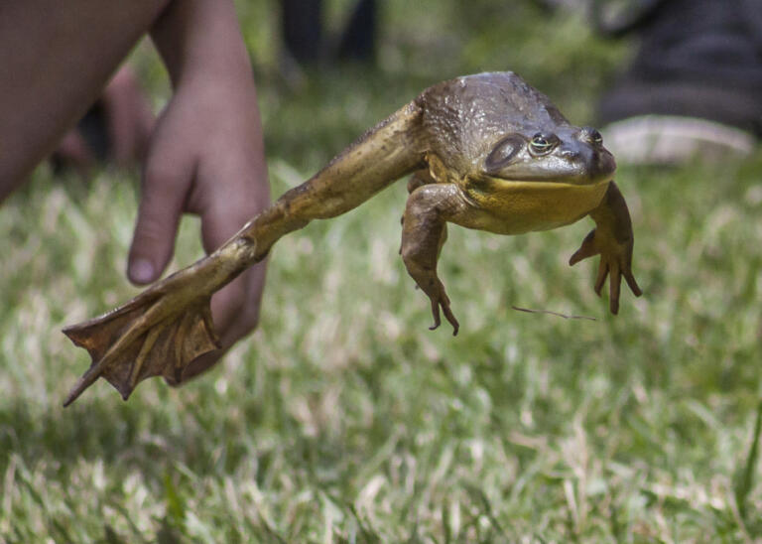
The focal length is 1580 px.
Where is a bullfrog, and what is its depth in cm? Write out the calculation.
Pixel: (452, 180)
Opposite edges: (71, 339), (599, 136)
Apparent size = √((599 − 71)² + (339 − 136)²) = 566 px
Actual size ≈ 22.0 cm
Depth = focal length × actual size ÷ apparent size = 1580 × 22.0 ÷ 566 = 61.4 cm
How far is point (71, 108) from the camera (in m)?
0.816
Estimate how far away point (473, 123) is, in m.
0.598
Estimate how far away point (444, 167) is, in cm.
60.9
